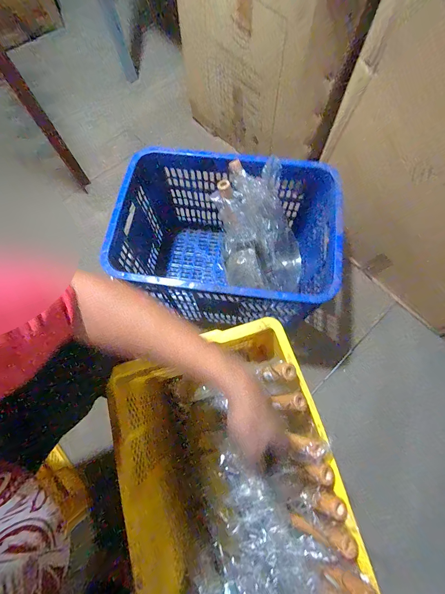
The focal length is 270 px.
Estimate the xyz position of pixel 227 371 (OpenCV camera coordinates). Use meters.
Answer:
(0.006, 0.090, 0.331)

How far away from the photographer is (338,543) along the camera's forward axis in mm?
397

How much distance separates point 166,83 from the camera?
123.5cm

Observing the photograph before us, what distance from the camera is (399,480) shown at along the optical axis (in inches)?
29.91

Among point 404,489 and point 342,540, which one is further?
point 404,489

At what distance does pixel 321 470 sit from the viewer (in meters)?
0.422

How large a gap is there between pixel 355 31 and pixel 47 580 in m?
1.038

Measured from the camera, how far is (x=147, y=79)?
1.227 meters

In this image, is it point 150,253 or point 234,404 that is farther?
point 150,253

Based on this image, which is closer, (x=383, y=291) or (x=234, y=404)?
(x=234, y=404)

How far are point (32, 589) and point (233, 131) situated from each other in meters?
1.221

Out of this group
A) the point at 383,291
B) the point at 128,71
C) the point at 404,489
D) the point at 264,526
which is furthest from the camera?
the point at 128,71

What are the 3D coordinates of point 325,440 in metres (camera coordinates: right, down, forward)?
(0.167, 0.233, 0.446)

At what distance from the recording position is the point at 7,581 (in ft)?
0.916

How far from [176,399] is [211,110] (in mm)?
1060

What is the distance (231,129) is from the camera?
103.7cm

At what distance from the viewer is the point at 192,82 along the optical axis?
1225 mm

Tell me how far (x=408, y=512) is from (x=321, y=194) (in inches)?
32.89

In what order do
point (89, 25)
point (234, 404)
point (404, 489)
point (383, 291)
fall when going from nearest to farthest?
point (234, 404) → point (404, 489) → point (383, 291) → point (89, 25)

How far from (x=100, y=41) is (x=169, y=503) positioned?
1.630 metres

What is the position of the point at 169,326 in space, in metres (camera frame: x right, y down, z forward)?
(-0.065, 0.036, 0.336)

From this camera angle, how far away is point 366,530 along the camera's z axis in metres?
0.730

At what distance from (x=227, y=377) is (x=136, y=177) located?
0.623 m
